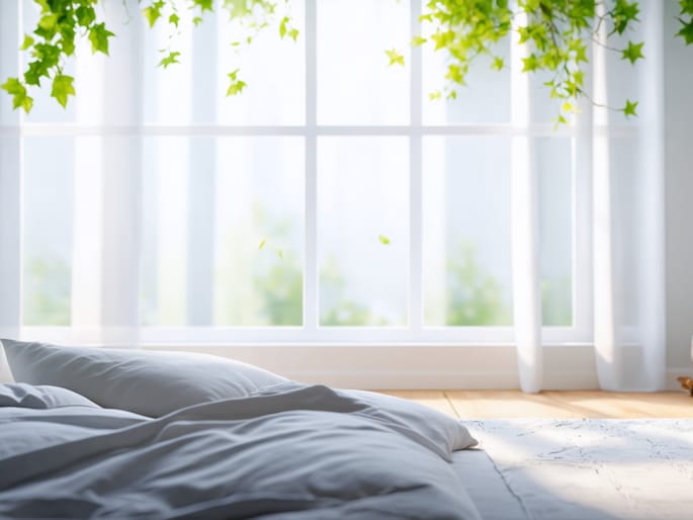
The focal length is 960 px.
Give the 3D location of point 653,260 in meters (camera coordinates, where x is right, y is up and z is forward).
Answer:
(1.56, 0.00, 4.91)

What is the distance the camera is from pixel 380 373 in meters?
5.05

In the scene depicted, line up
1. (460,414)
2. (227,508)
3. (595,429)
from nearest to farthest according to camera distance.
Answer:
(227,508) < (595,429) < (460,414)

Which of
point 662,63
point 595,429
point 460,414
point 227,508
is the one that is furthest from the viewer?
point 662,63

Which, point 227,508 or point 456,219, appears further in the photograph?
point 456,219

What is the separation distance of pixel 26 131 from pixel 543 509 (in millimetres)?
4209

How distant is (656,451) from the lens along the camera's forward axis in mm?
2191

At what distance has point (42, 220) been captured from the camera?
5.18m

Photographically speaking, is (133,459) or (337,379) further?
(337,379)

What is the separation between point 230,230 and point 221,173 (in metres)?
0.31

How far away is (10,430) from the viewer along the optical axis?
1.55m

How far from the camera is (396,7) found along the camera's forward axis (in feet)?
17.1

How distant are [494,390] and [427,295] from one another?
2.07 feet

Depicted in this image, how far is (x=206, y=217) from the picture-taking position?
5168 millimetres

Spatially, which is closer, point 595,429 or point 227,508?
point 227,508

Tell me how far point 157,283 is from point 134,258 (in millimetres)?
246

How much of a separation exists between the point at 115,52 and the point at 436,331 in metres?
2.24

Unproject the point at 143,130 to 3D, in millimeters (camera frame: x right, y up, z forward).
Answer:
(-1057, 676, 4995)

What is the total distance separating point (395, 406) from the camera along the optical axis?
6.32 ft

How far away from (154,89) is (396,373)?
1.98 m

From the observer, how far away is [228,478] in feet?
4.35

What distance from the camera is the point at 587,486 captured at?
1.81 meters

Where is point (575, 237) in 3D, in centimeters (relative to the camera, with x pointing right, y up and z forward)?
(119, 12, 503)
